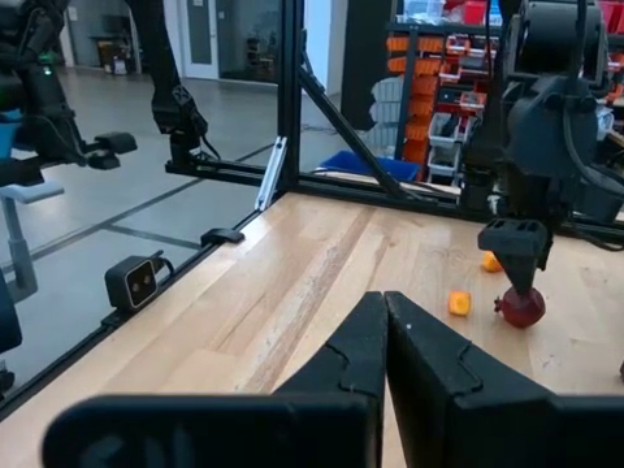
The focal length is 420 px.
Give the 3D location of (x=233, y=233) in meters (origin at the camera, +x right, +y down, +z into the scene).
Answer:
(-0.119, -0.001, 0.657)

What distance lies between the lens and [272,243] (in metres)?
0.647

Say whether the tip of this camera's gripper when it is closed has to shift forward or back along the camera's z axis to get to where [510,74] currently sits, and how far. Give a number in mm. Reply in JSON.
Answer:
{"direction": "forward", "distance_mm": 244}

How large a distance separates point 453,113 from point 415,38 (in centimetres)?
56.1

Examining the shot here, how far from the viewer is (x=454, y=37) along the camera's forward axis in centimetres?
240.8

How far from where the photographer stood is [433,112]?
2574 millimetres

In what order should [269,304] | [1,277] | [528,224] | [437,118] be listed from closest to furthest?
[528,224], [269,304], [1,277], [437,118]

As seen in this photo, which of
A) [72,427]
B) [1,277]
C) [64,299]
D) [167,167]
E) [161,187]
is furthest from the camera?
[161,187]

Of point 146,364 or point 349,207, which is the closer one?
point 146,364

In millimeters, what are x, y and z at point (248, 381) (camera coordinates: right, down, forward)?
(-57, 136, 391)

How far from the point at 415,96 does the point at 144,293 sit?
2626mm

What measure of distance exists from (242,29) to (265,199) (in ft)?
16.553

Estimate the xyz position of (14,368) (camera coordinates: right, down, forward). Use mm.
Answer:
(-1039, 472, 1533)

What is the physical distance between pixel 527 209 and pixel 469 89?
225.0 centimetres

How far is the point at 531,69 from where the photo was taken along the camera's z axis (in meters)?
0.357

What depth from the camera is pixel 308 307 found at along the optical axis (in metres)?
0.498

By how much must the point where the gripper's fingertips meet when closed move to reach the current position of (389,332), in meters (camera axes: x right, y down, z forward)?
(-0.002, 0.000, -0.024)

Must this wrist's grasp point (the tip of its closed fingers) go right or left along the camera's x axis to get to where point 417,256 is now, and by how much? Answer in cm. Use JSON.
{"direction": "right", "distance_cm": 14.1}

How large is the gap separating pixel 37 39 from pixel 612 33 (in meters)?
2.416

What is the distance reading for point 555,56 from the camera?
344 millimetres

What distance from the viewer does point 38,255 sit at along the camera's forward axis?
2.260 m

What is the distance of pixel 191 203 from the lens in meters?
2.992

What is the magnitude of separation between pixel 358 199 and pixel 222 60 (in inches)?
200.54

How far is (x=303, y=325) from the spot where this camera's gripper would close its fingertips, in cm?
36.9

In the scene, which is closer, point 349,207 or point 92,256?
point 349,207

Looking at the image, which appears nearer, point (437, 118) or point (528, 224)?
point (528, 224)

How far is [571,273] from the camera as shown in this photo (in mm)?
591
